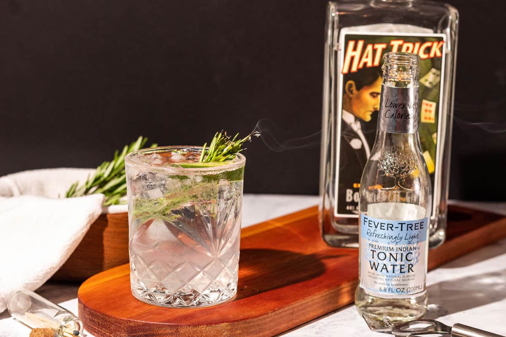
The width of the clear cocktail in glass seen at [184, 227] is 7.0 cm.
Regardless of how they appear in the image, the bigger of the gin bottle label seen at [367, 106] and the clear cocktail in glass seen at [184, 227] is the gin bottle label.
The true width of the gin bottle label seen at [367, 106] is 8.4 cm.
